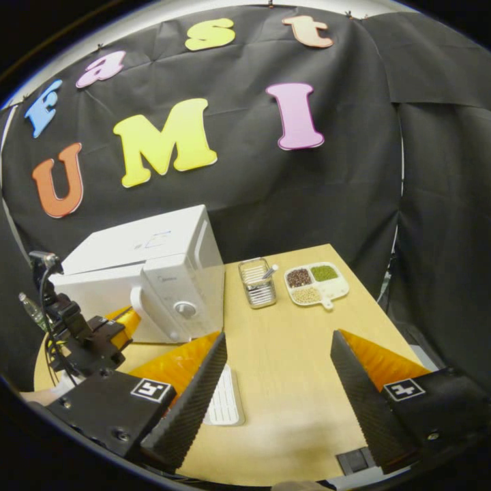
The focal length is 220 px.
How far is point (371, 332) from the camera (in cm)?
40.5
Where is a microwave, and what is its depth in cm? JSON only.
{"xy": [154, 280], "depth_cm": 33.4}
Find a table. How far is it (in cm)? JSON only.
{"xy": [284, 368], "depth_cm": 36.6}
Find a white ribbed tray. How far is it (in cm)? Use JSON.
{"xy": [224, 399], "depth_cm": 29.8}
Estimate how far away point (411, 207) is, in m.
0.762
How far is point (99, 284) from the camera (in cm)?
32.6
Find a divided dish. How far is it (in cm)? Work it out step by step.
Position in the image: (316, 283)
Edges: (288, 293), (347, 281)
Size in pixels = √((347 − 288)² + (293 − 281)²) = 60 px
True size ≈ 16.3 cm
Depth = focal length × true size ÷ size in pixels = 220 × 16.3 ÷ 60 = 59.8 cm
